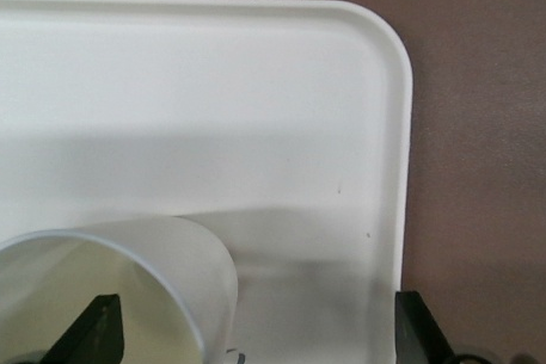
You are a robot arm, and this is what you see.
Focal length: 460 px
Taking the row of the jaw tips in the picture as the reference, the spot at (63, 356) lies below it.
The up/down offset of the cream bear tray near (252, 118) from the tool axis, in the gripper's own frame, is 6 centimetres up.
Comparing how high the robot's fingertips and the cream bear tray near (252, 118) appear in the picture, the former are lower.
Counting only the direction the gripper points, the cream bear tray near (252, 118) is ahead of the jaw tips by 4 centimetres.
